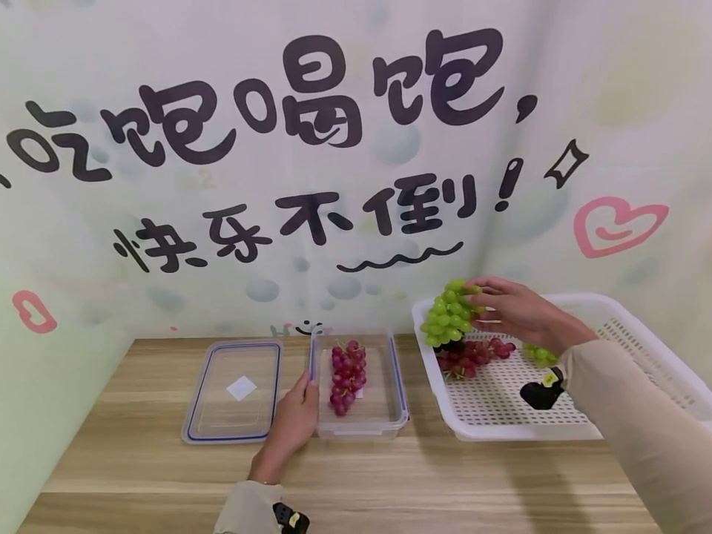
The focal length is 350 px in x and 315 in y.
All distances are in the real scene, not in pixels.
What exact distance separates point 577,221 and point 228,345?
2.141 ft

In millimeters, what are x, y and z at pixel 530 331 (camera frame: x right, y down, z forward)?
(217, 90, 471)

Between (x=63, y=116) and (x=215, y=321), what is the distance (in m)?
0.432

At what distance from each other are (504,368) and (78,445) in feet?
2.330

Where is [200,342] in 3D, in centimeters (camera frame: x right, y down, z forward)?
(-32.2, 17.4, 70.7)

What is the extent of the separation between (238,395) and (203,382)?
0.075 metres

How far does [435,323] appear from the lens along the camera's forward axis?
518mm

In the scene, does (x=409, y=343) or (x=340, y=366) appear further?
(x=409, y=343)

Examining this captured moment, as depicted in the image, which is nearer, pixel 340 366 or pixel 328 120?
pixel 328 120

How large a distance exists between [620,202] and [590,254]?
9.9cm

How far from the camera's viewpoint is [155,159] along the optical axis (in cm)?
42.5

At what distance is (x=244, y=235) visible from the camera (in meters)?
0.532

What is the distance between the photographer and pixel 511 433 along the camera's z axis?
461mm

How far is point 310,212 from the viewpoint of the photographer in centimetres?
52.0

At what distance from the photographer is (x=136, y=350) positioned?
68.2 cm

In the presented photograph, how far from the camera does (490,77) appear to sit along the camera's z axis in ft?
1.360

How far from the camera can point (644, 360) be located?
23.16 inches

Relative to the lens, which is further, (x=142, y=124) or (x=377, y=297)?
(x=377, y=297)

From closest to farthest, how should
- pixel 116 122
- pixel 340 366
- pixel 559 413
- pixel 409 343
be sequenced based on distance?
pixel 116 122, pixel 559 413, pixel 340 366, pixel 409 343

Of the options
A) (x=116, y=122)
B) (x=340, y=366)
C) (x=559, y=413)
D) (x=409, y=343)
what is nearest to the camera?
(x=116, y=122)

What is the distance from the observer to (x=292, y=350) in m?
0.689

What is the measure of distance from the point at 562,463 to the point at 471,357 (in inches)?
7.41

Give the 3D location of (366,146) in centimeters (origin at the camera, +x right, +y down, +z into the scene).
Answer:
(1.3, -17.1, 45.9)
